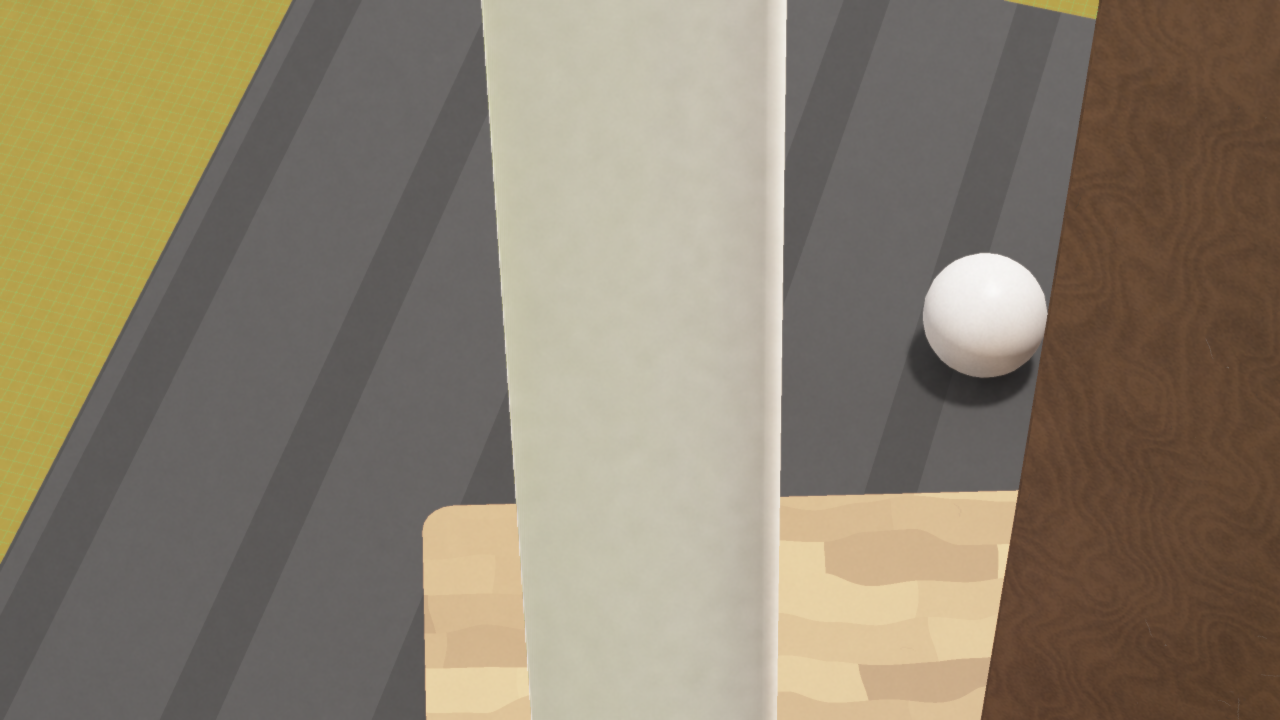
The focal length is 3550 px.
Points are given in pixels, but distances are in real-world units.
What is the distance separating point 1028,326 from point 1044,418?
337mm

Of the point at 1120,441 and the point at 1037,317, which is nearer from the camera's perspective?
the point at 1120,441

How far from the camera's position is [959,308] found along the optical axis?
101.7cm

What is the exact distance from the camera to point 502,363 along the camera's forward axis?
1039 mm

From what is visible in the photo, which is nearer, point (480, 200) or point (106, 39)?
point (480, 200)

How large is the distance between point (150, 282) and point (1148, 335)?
47.0 centimetres

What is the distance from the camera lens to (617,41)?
19.58 inches

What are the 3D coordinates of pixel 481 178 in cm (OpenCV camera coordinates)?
(-4.9, -5.6, 109.0)

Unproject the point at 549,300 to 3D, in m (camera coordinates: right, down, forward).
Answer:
(-0.014, -0.009, 0.542)

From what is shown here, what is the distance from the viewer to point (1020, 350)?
1021 millimetres

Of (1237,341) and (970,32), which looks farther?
(970,32)

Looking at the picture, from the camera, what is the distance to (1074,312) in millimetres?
660

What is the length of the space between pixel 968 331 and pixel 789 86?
0.454ft

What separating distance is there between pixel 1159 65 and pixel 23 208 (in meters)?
1.74

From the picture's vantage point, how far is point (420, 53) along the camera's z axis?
112.6cm

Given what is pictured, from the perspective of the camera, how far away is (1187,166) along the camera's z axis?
61.9cm

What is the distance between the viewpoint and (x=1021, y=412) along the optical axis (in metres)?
1.03
